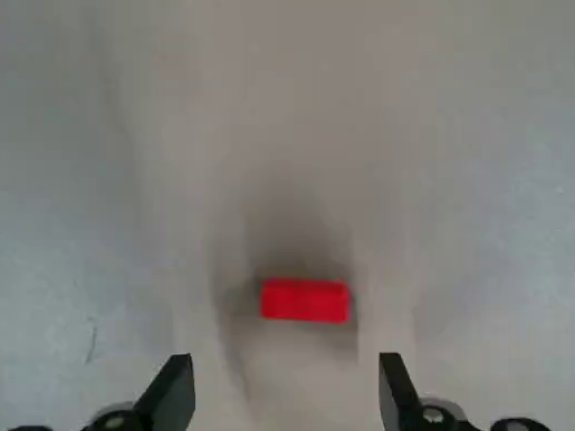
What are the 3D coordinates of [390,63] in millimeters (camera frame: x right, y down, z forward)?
(36, -53, 148)

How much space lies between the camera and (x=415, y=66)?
14.7 cm

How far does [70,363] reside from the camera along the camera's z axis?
179 millimetres

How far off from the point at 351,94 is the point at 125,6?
84 mm

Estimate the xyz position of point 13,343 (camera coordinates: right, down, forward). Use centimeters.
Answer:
(-11.0, 5.2, 18.0)

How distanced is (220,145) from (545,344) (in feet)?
0.479

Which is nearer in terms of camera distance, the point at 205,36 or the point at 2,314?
the point at 205,36

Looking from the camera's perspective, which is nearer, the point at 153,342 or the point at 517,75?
the point at 517,75

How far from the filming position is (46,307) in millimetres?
176

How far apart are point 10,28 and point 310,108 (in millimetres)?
109

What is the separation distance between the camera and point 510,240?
0.156 meters

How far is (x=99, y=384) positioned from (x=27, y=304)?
0.043 m

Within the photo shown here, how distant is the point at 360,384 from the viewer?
0.563ft

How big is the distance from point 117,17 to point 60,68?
28mm

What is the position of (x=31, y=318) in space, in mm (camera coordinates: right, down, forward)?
(-102, 41, 177)

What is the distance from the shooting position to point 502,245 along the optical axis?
157 millimetres

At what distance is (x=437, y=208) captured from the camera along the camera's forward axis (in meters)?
0.156

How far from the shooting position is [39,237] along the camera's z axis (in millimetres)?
170

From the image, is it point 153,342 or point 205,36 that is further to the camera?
point 153,342

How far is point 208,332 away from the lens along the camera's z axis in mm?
172

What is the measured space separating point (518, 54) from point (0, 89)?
184 mm
